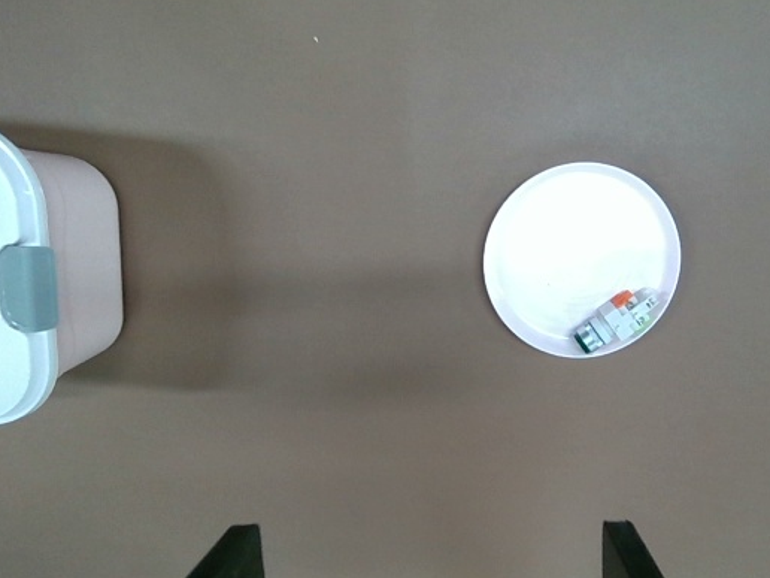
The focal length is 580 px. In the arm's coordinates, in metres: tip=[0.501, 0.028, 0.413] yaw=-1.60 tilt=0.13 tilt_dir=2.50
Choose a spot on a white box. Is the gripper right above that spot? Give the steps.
White box: pixel (27, 283)
Where the gripper would land: (485, 291)
Offset right in the picture: about -0.334 m
Offset up in the picture: about 0.035 m
Picture right, in the arm's axes = (cos(yaw), sin(yaw)) = (cos(-1.60), sin(-1.60)) = (-0.029, -1.000)
Picture up, in the arm's axes = (-sin(yaw), cos(yaw)) = (1.000, -0.029)
Move = offset right * picture right + offset up * picture up = -0.334 * (-0.029, -1.000) + 0.035 * (1.000, -0.029) = (0.045, 0.333) m
New position = tip + move = (0.501, 0.028) + (0.045, 0.333) = (0.546, 0.361) m
Length of the move = sqrt(0.045^2 + 0.333^2) = 0.336 m
Lined up (within 0.02 m)? 0.336 >= 0.02, so no
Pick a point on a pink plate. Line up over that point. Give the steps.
Pink plate: pixel (563, 247)
Where the gripper would land: (485, 291)
Offset right in the picture: about 0.075 m
Offset up in the picture: about 0.043 m
Picture right, in the arm's axes = (cos(yaw), sin(yaw)) = (cos(-1.60), sin(-1.60)) = (-0.029, -1.000)
Picture up, in the arm's axes = (-sin(yaw), cos(yaw)) = (1.000, -0.029)
Move = offset right * picture right + offset up * picture up = 0.075 * (-0.029, -1.000) + 0.043 * (1.000, -0.029) = (0.041, -0.076) m
New position = tip + move = (0.501, 0.028) + (0.041, -0.076) = (0.542, -0.048) m
Length of the move = sqrt(0.041^2 + (-0.076)^2) = 0.086 m
Lined up to begin with (within 0.02 m)? 0.086 >= 0.02, so no
